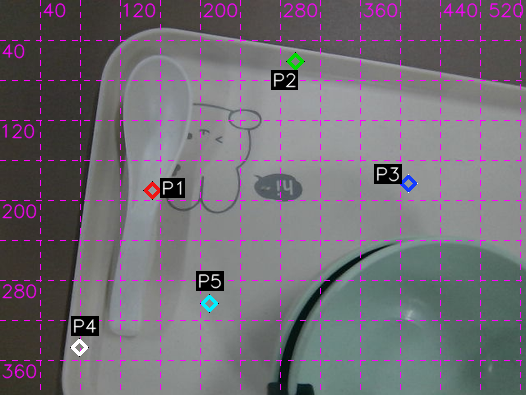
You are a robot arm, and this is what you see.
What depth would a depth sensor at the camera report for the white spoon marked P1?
0.20 metres

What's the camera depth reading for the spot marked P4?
0.20 metres

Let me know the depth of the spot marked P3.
0.24 metres

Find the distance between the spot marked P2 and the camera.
0.23 metres

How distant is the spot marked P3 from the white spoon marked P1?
0.15 metres

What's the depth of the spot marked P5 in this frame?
0.22 metres

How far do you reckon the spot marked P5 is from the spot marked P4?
0.07 metres

